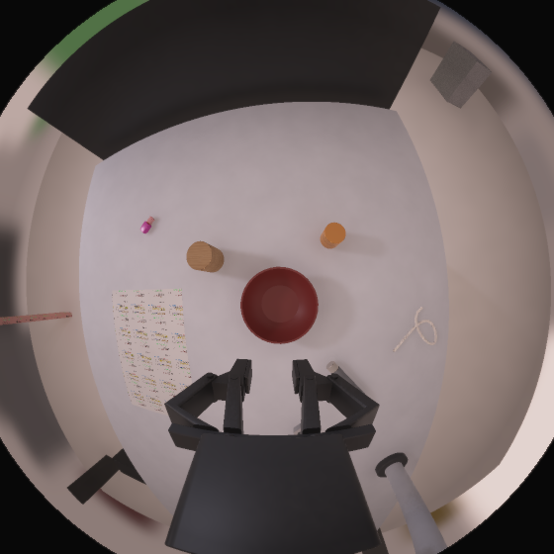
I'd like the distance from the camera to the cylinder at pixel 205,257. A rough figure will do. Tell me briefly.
The cylinder at pixel 205,257 sits 11 inches from the camera.

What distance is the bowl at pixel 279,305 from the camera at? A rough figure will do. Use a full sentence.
Judging by eye, the bowl at pixel 279,305 is 13 inches from the camera.

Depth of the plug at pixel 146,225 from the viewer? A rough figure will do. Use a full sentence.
The plug at pixel 146,225 has a depth from the camera of 13 inches.

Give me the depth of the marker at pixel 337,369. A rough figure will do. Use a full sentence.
The distance between the camera and the marker at pixel 337,369 comes out to 12 inches.

